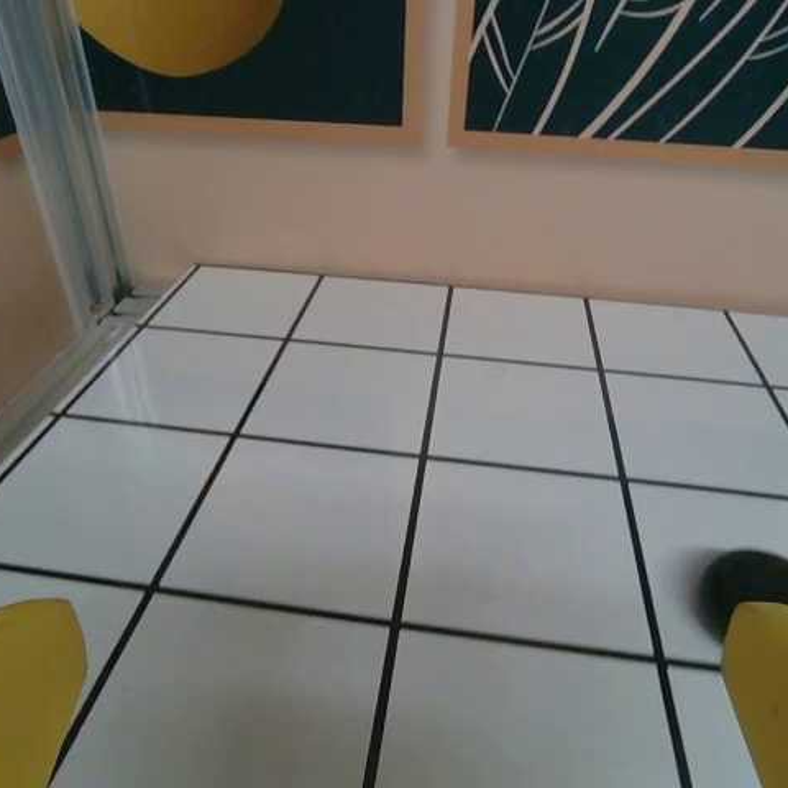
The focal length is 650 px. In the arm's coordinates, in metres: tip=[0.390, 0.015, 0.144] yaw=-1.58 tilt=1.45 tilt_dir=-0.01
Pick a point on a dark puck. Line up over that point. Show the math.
Dark puck: at (742, 575)
Where the gripper would land: below the picture
Gap right in the picture ≈ 0.139 m
Gap up in the picture ≈ 0.115 m
Picture right, in the arm's axes = (cos(yaw), sin(yaw)) = (cos(-1.58), sin(-1.58)) = (-0.009, -1.000)
Picture up, in the arm's axes = (-sin(yaw), cos(yaw)) = (1.000, -0.009)
Move = gap right × picture right + gap up × picture up = 0.139 × (-0.009, -1.000) + 0.115 × (1.000, -0.009) = (0.114, -0.140) m
Target = tip + move = (0.390, 0.015) + (0.114, -0.140) = (0.504, -0.125) m
Distance to move = √(0.114² + (-0.140)²) = 0.181 m
Already lined up (within 0.02 m)? 0.181 ≥ 0.02, so no
